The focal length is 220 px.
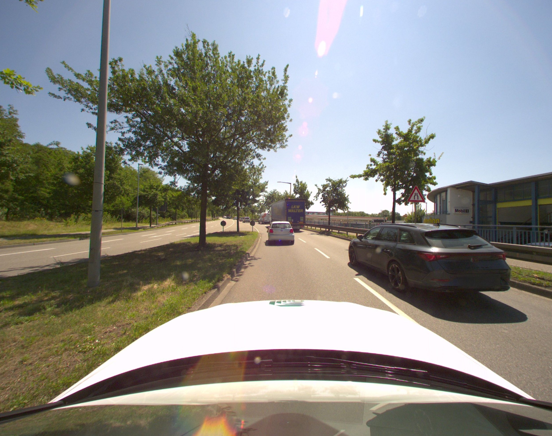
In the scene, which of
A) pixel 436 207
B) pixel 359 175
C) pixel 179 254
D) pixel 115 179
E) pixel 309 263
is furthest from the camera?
pixel 436 207

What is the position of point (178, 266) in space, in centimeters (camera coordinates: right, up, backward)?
(-288, -142, -653)

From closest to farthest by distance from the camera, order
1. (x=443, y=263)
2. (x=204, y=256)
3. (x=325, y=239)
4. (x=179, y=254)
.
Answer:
(x=443, y=263) → (x=204, y=256) → (x=179, y=254) → (x=325, y=239)

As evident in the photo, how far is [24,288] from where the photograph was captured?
465 cm

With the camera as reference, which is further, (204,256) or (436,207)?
(436,207)

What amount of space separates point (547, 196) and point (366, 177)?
1575 centimetres

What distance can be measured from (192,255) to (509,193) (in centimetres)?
2652

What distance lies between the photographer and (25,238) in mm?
17376

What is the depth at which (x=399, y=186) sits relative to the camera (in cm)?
1150

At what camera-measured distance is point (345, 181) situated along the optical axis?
23525 millimetres

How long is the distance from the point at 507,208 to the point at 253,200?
84.9 ft

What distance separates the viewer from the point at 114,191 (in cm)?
2242

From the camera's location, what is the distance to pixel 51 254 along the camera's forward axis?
1058 centimetres

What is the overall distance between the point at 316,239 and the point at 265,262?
31.2ft

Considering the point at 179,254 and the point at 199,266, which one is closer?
the point at 199,266

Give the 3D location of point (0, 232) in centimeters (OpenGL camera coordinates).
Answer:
(-2290, -121, -1887)

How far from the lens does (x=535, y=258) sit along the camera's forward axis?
15.4ft

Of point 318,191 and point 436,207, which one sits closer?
point 318,191

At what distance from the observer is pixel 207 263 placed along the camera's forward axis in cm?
688

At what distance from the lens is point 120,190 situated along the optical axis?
22.6m

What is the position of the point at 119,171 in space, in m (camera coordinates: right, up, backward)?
(-17.11, 5.06, -24.34)

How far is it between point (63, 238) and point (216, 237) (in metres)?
12.1

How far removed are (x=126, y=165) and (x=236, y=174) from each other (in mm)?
5668
